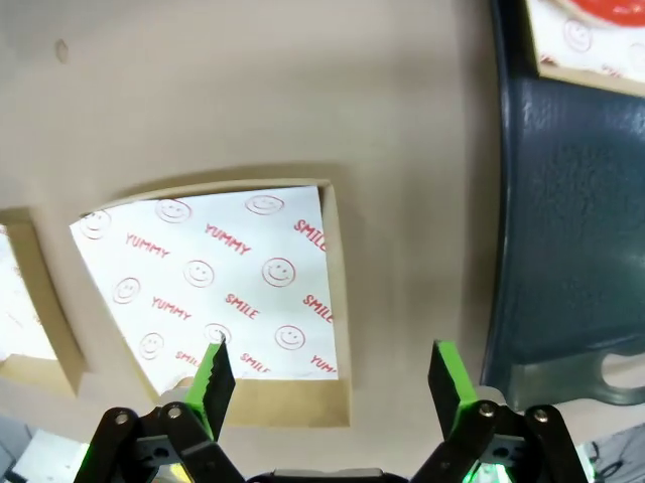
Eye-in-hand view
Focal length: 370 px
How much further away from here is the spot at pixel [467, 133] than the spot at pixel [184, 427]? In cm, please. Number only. 7.1
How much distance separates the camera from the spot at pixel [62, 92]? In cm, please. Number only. 15.8
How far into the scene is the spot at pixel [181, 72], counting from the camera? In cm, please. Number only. 15.3
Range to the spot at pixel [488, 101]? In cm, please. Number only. 14.7
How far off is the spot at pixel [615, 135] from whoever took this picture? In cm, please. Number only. 14.2
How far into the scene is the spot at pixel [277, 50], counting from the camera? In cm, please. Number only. 14.7
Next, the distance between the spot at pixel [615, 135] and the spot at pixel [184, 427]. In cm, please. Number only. 22.4
